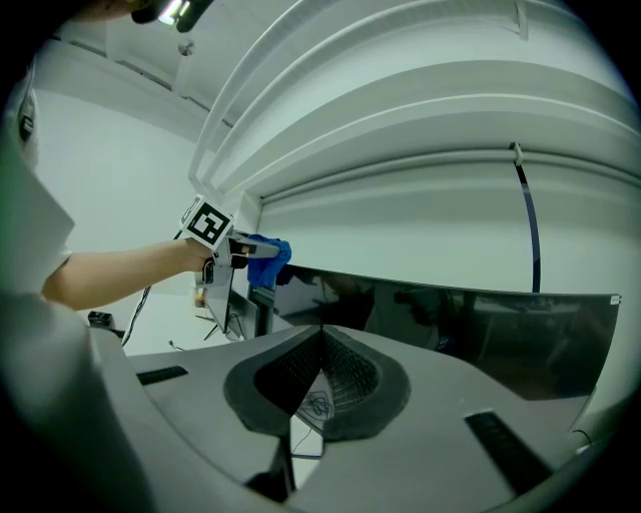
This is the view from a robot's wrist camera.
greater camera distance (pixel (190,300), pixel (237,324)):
pixel (190,300)
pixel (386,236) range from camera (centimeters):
64.4
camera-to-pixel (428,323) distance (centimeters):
15.6
